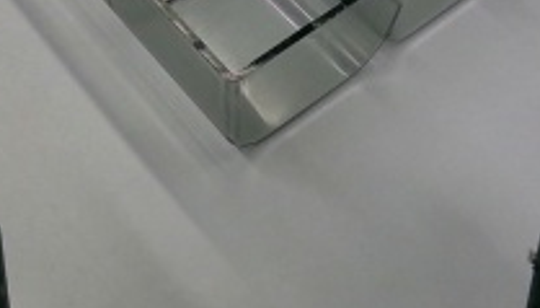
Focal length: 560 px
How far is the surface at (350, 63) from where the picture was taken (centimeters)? 17.8 centimeters
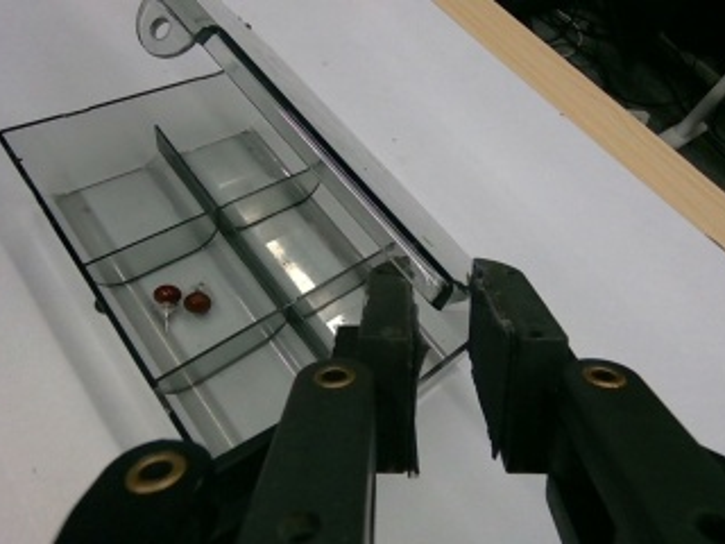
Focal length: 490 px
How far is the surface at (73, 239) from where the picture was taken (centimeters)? 23.8 centimeters
